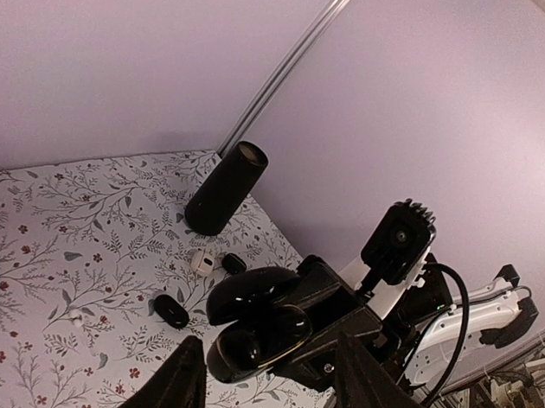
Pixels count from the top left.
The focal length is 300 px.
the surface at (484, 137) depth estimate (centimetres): 54
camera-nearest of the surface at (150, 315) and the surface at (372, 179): surface at (150, 315)
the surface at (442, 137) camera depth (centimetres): 60
